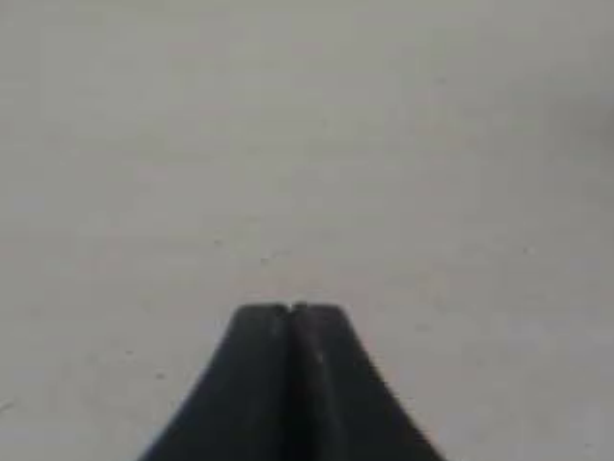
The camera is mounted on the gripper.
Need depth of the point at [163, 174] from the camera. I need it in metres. 0.431
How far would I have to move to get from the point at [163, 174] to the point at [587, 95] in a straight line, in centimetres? 21.0
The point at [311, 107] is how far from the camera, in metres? 0.467
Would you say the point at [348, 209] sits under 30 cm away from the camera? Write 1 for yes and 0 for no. 0
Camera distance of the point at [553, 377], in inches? 13.4
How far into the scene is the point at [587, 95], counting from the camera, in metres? 0.466
